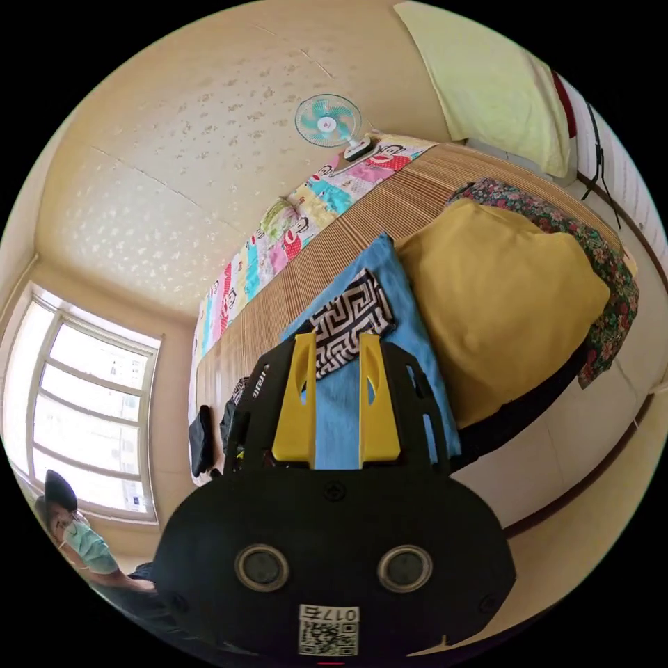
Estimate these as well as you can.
1. In this picture, how far from the camera is the point at (363,493) in cm? Round it. Leave out the unit.
4
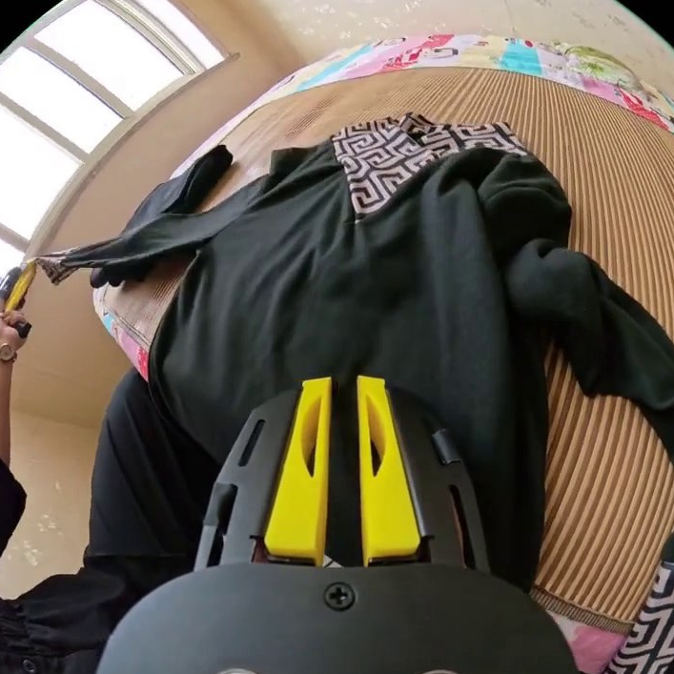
2. In this picture, how far from the camera is the point at (549,520) in cm? Round it. Leave out the unit.
9
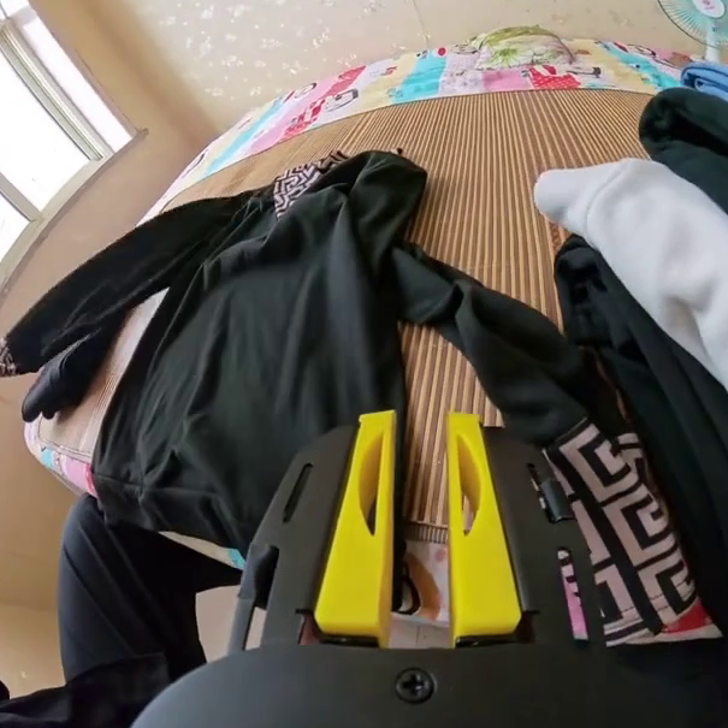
3. In this picture, how far from the camera is the point at (453,296) in cm? Round it. Leave out the unit.
26
